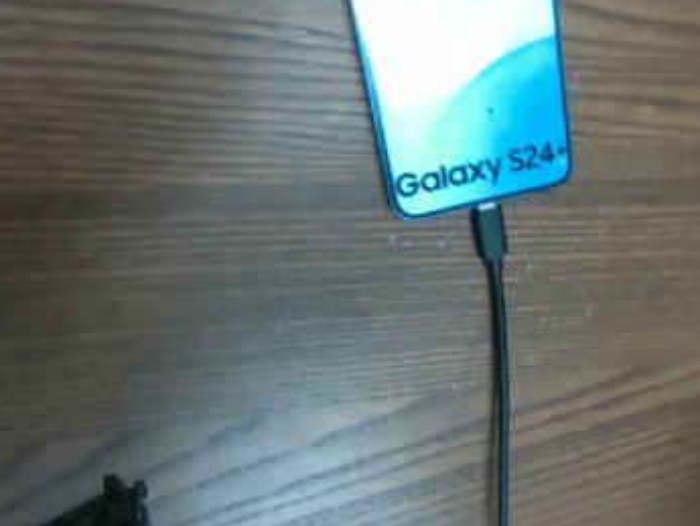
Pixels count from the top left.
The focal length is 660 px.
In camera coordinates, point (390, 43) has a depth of 23cm.
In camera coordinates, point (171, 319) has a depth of 26cm.
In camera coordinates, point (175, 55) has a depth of 23cm.
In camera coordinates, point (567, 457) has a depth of 31cm.
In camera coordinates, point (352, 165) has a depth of 25cm.
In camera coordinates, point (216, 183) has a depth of 25cm.
